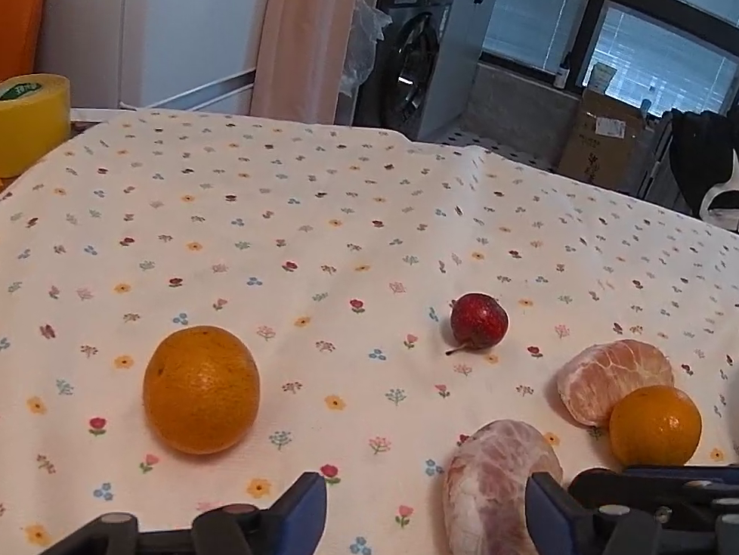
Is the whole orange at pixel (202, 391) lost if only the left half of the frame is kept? no
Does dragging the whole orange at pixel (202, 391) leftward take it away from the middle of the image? yes
